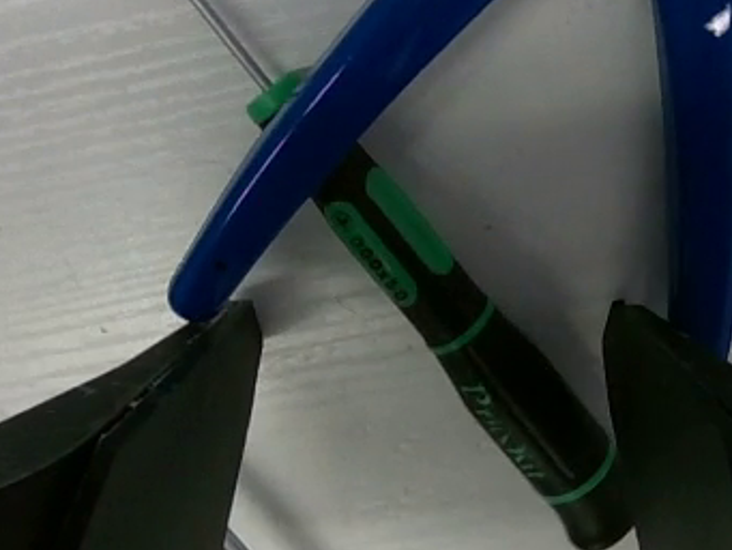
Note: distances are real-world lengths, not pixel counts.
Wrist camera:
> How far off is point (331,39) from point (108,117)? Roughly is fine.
38 mm
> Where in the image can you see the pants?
I don't see any pants in this image.
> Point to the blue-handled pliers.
(391,46)
